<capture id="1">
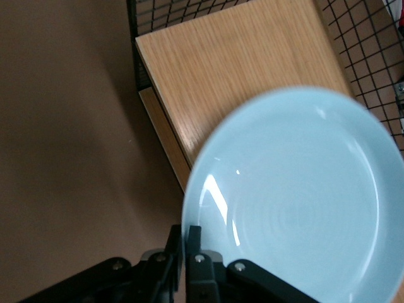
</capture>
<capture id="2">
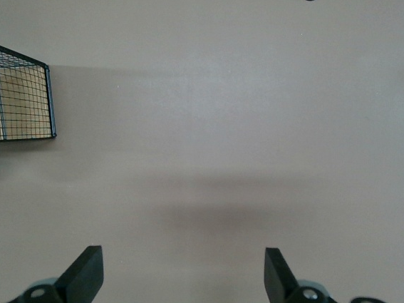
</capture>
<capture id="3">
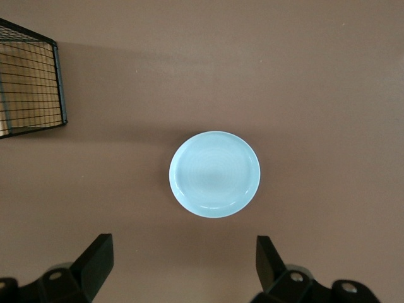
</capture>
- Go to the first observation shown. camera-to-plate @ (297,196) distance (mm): 173
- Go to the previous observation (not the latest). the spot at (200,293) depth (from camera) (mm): 625
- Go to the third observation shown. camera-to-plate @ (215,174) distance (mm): 512
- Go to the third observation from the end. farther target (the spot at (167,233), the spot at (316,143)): spot at (167,233)
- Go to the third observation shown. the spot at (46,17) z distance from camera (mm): 440
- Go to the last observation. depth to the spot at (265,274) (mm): 127
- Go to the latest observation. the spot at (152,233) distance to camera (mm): 545
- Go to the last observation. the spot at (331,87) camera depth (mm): 474
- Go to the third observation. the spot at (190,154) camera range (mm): 501
